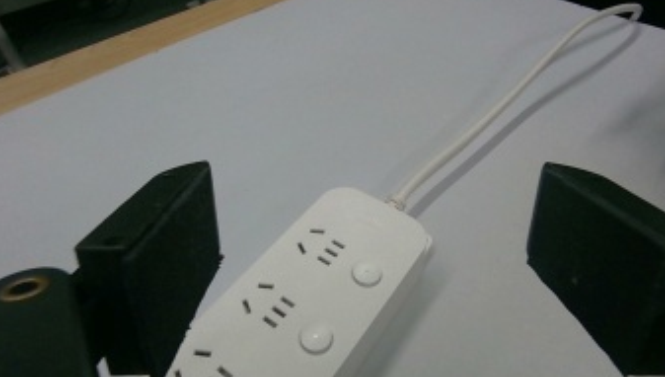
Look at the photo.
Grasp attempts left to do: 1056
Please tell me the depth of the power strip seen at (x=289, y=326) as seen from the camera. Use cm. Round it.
20 cm
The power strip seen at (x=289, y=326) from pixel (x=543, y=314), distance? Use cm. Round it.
14 cm
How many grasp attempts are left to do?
There are 1056 grasp attempts left to do.
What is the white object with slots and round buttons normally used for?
Plugging in electrical devices
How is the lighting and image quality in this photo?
The photo is rather dim and slightly soft, but the main objects are still clear.
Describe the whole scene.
A white power strip with slotted sockets and round buttons lies on a pale surface, and its white cable runs off toward the upper right. Dark gripper fingers are visible on the left and right sides. A wood-coloured edge and a dark background area can be seen at the upper left.
